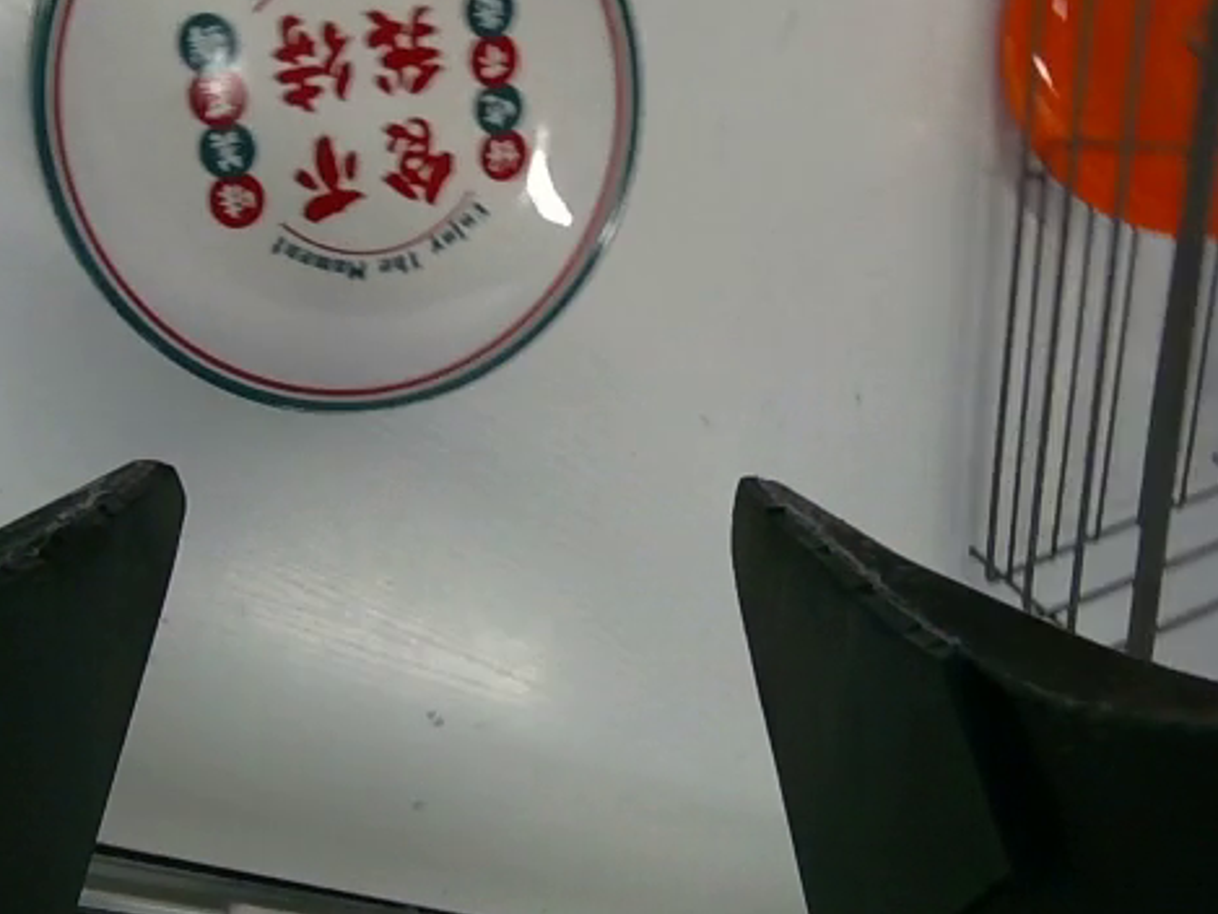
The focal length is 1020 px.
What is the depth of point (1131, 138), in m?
0.380
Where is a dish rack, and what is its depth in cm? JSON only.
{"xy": [1105, 536], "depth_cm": 53.4}
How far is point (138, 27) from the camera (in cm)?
27.8
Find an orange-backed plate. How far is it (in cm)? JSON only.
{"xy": [1071, 37], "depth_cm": 38.4}
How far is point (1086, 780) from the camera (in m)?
0.060
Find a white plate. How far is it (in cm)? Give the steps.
Location: (338, 81)
Opposite edges: (35, 89), (637, 89)
Size in the image = 637 - 35 = 602 px
Real size ~ 17.9 cm
Distance from the camera = focal length * real size / size in the image = 1020 * 17.9 / 602 = 30.3 cm
